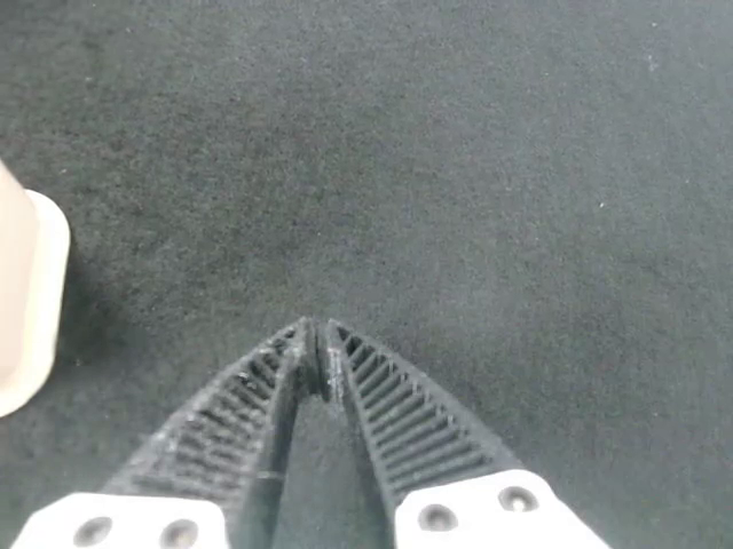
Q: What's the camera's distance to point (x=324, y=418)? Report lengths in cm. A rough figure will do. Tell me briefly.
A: From the viewpoint of this photo, point (x=324, y=418) is 16 centimetres away.
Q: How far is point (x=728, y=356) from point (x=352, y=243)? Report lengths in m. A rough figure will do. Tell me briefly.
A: The distance separating point (x=728, y=356) and point (x=352, y=243) is roughly 0.15 metres.
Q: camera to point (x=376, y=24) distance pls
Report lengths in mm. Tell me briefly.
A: Measured from the camera, point (x=376, y=24) is 217 millimetres away.
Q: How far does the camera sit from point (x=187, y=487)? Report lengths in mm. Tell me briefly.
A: The z-distance from the camera to point (x=187, y=487) is 80 millimetres.
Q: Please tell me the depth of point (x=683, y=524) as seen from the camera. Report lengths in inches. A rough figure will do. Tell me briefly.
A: Seen from the camera, point (x=683, y=524) lies at a depth of 7 inches.
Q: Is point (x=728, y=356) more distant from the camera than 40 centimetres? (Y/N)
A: N.
